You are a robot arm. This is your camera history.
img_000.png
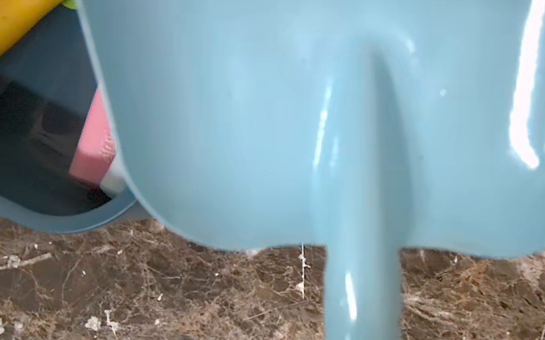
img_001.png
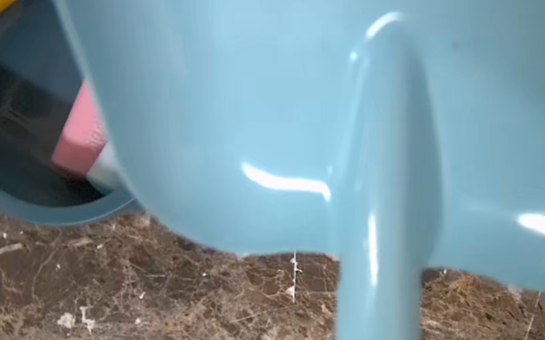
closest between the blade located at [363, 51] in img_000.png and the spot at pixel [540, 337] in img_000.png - The blade located at [363, 51] in img_000.png
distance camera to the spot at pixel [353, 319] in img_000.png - 68 millimeters
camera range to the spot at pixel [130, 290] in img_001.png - 283 millimeters
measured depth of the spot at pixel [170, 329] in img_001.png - 274 millimeters
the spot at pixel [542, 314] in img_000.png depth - 226 millimeters
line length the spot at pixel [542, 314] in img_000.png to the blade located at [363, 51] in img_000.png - 228 millimeters
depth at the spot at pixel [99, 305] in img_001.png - 284 millimeters
